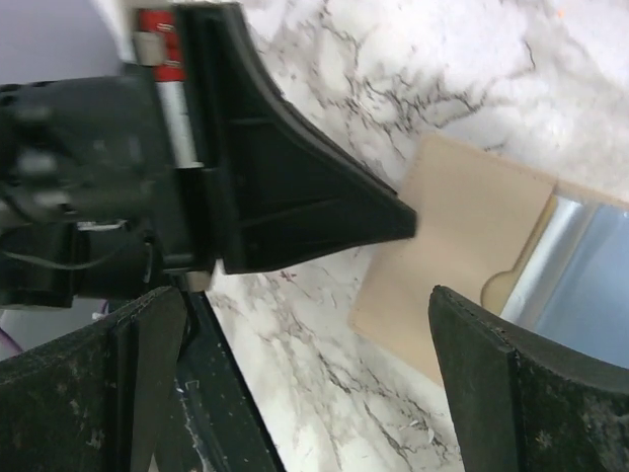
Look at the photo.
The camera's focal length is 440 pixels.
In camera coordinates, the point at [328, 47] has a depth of 28.7 cm.
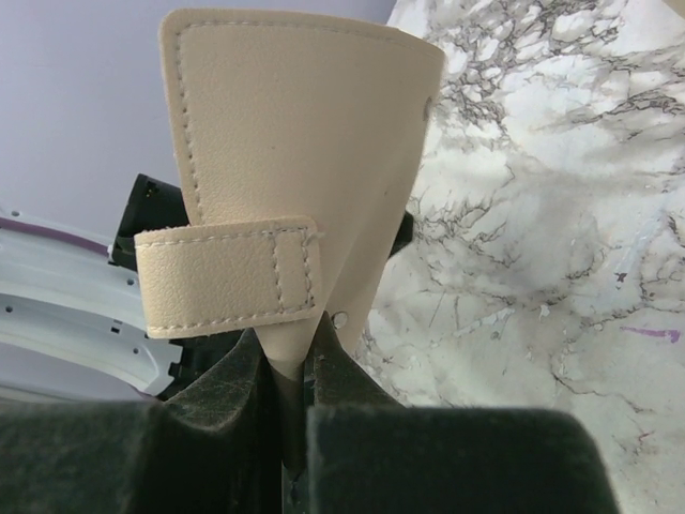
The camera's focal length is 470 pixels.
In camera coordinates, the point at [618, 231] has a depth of 25.9 cm.
